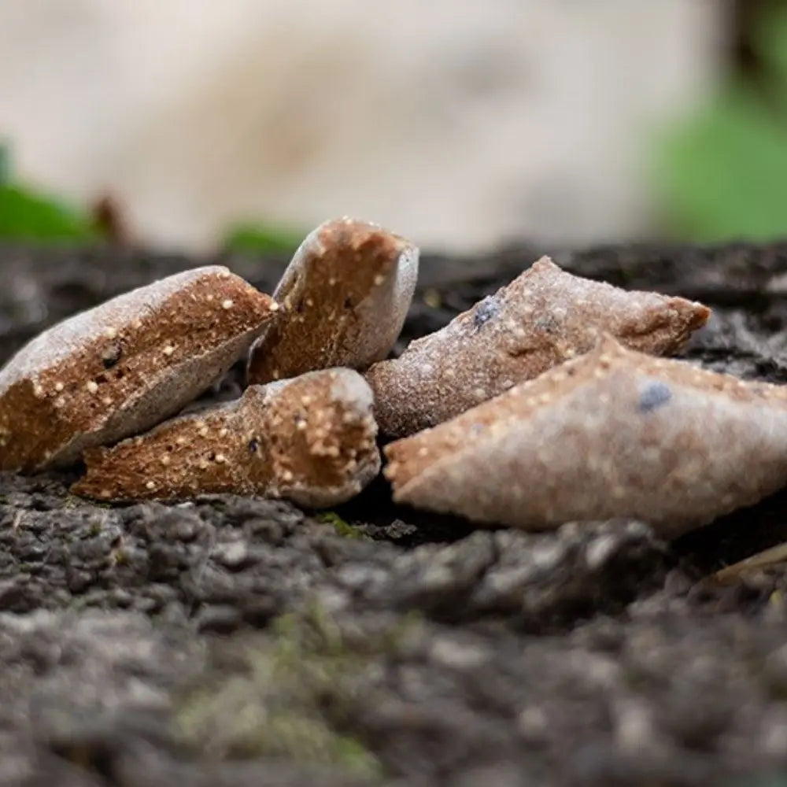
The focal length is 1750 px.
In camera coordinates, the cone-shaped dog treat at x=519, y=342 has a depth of fifteen centimetres.
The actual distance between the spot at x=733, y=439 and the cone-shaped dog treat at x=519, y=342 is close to two centimetres.
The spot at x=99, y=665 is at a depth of fourteen centimetres.
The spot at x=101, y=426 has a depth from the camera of sixteen centimetres.
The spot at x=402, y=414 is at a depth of fifteen centimetres.
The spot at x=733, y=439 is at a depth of fourteen centimetres.
